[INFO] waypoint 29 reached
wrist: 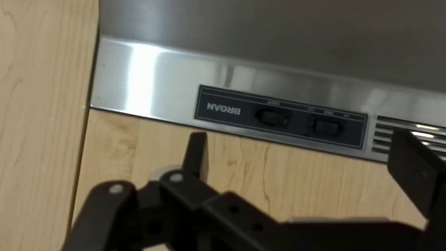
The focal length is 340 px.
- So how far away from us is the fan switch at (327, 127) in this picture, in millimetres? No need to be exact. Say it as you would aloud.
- two hundred seventy-seven millimetres
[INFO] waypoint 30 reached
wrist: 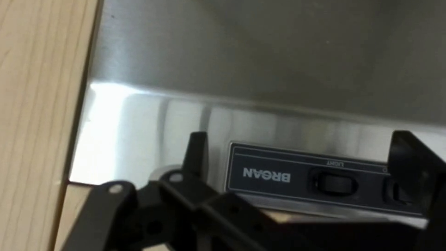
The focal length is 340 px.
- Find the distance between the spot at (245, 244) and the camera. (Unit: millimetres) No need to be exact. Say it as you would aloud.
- eighty millimetres
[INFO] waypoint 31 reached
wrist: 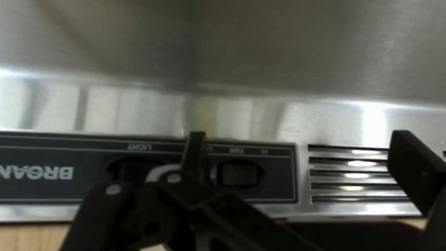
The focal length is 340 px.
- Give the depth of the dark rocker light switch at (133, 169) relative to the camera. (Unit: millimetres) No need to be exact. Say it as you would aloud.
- one hundred fifty-six millimetres
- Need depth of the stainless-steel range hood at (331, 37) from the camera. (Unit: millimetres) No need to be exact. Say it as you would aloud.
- one hundred forty-nine millimetres
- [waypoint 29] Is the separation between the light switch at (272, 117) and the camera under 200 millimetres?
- nope
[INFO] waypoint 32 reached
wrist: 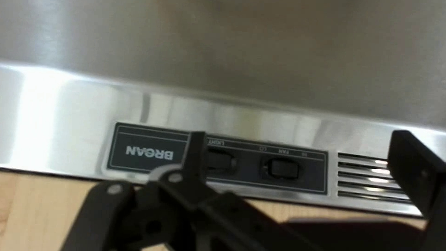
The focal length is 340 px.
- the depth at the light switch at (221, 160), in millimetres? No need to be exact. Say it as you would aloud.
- two hundred twenty-three millimetres
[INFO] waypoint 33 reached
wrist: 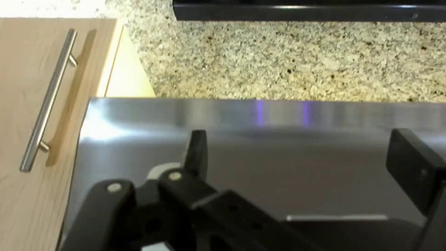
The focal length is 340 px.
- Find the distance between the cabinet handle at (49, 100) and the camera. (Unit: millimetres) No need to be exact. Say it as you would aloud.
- four hundred thirty-one millimetres
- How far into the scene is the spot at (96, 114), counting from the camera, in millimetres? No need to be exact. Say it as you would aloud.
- two hundred eighty-one millimetres
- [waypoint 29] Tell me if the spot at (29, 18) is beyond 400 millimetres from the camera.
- nope
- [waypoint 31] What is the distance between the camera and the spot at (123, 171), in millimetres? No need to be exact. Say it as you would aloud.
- one hundred fifty-five millimetres
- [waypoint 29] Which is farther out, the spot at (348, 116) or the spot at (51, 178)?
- the spot at (51, 178)
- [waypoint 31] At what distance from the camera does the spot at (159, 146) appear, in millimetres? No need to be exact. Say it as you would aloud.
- one hundred sixty-one millimetres
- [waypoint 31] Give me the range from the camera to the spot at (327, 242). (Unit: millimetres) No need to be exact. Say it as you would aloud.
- eighty-seven millimetres
